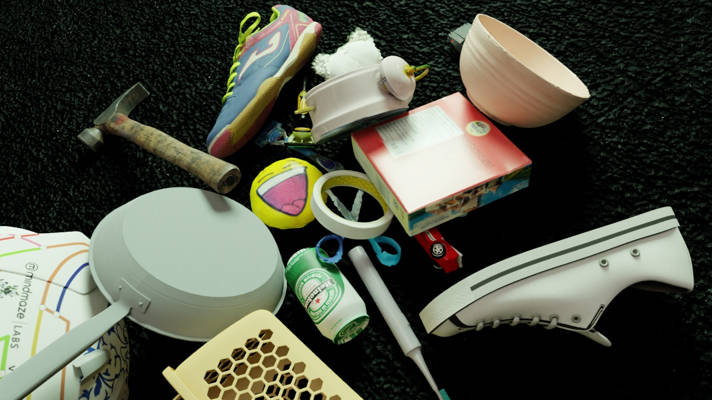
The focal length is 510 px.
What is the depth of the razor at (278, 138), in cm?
65.1
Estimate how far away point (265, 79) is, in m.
0.639
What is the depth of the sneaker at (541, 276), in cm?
46.6
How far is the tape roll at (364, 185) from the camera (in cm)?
56.8
